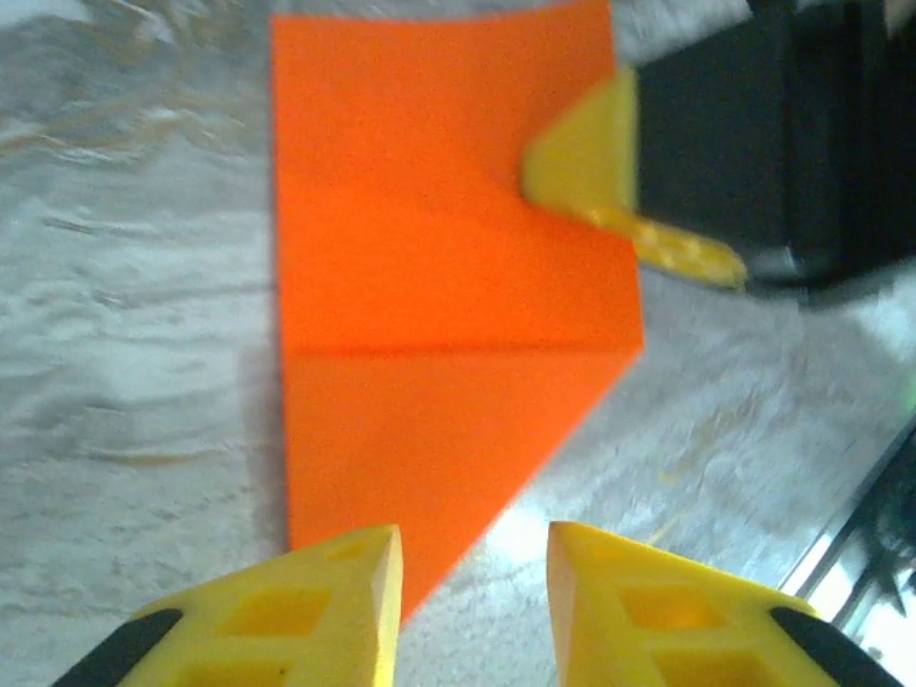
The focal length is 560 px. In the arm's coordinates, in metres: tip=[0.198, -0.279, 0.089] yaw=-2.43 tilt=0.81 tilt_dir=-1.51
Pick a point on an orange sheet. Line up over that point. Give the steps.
Orange sheet: pixel (444, 215)
Spot straight below the gripper: (341, 512)
Gap right in the picture ≈ 0.022 m
Gap up in the picture ≈ 0.082 m
Picture right, in the arm's axes = (cos(yaw), sin(yaw)) = (cos(-2.43), sin(-2.43)) = (-0.757, -0.653)
Picture up, in the arm's axes = (-sin(yaw), cos(yaw)) = (0.653, -0.757)
Move = gap right · picture right + gap up · picture up = 0.022 · (-0.757, -0.653) + 0.082 · (0.653, -0.757) = (0.037, -0.076) m
Target = tip + move = (0.198, -0.279) + (0.037, -0.076) = (0.235, -0.355) m
Length of the move = √(0.037² + (-0.076)²) = 0.085 m
Already lined up (within 0.02 m)? 0.085 ≥ 0.02, so no
